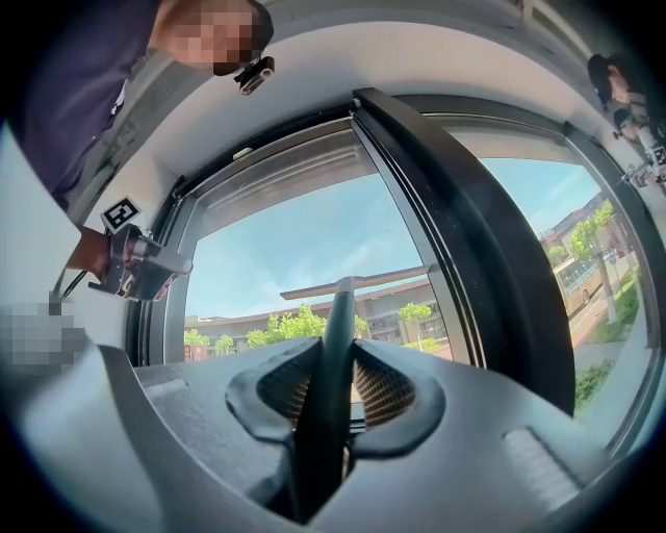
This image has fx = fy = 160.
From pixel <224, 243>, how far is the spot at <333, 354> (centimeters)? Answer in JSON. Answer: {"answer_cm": 53.7}
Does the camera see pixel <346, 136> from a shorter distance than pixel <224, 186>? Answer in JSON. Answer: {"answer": true}
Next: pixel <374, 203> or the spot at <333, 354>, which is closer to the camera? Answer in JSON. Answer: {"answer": "spot at <333, 354>"}
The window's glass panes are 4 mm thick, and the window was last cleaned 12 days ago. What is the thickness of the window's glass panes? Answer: The window's glass panes are 4 mm thick.
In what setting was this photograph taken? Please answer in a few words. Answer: Indoors, beside a large window
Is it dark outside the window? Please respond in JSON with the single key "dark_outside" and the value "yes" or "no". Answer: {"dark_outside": "no"}
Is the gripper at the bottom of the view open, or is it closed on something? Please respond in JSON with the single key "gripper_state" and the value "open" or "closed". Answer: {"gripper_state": "closed"}
